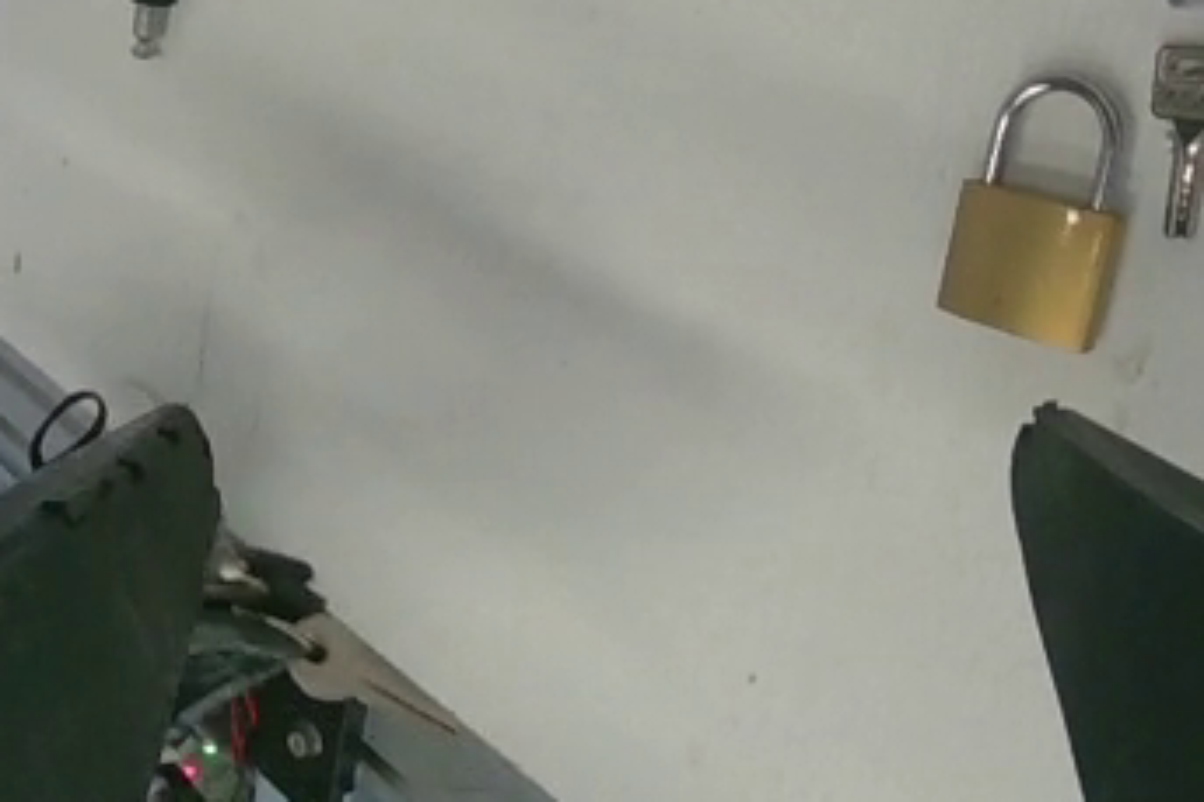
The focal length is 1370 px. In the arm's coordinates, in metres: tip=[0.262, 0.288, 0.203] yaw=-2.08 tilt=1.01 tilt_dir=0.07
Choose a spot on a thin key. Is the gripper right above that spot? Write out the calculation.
Thin key: at (1195, 78)
Going straight down, the gripper lands at: (1192, 296)
Offset right in the image ≈ 0.000 m
Offset up in the image ≈ 0.046 m
Image right, in the arm's axes = (cos(yaw), sin(yaw)) = (cos(-2.08), sin(-2.08)) = (-0.487, -0.873)
Image up, in the arm's axes = (-sin(yaw), cos(yaw)) = (0.873, -0.487)
Move = offset right * image right + offset up * image up = 0.000 * (-0.487, -0.873) + 0.046 * (0.873, -0.487) = (0.040, -0.022) m
Target = tip + move = (0.262, 0.288) + (0.040, -0.022) = (0.302, 0.266) m
Length of the move = sqrt(0.040^2 + (-0.022)^2) = 0.046 m
Lined up (within 0.02 m)? 0.046 >= 0.02, so no
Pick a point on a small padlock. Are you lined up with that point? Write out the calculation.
Small padlock: at (1030, 264)
Going straight down, the gripper lands at: (1192, 296)
Offset right in the image ≈ -0.031 m
Offset up in the image ≈ 0.006 m
Image right, in the arm's axes = (cos(yaw), sin(yaw)) = (cos(-2.08), sin(-2.08)) = (-0.487, -0.873)
Image up, in the arm's axes = (-sin(yaw), cos(yaw)) = (0.873, -0.487)
Move = offset right * image right + offset up * image up = -0.031 * (-0.487, -0.873) + 0.006 * (0.873, -0.487) = (0.020, 0.024) m
Target = tip + move = (0.262, 0.288) + (0.020, 0.024) = (0.282, 0.312) m
Length of the move = sqrt(0.020^2 + 0.024^2) = 0.031 m
Lined up (within 0.02 m)? 0.031 >= 0.02, so no
